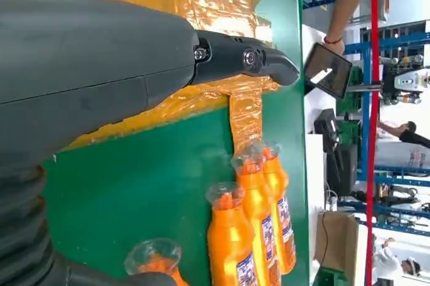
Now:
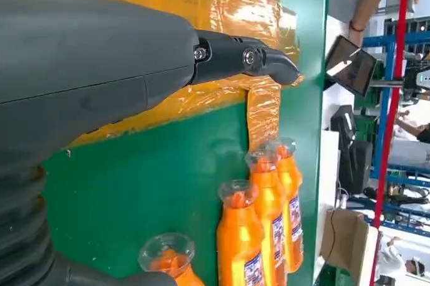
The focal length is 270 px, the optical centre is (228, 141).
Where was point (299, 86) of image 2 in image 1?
[279, 92]
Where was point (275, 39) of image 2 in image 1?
hidden
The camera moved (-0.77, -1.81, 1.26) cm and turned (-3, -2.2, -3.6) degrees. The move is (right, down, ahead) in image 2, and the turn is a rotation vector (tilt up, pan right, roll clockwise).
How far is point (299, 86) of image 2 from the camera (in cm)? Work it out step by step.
Same point in image 1: (279, 92)
Lens distortion: small
Without the rotation = (279, 92) rotated by (3, 2.2, 3.6) degrees = (294, 80)
Shift in y = 80 - 86 = -6 px, too small to triangulate
Depth by eye ≈ 69.5 cm
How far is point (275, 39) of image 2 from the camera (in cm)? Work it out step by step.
Same point in image 1: hidden, so can't triangulate
Depth by eye ≈ 55.3 cm
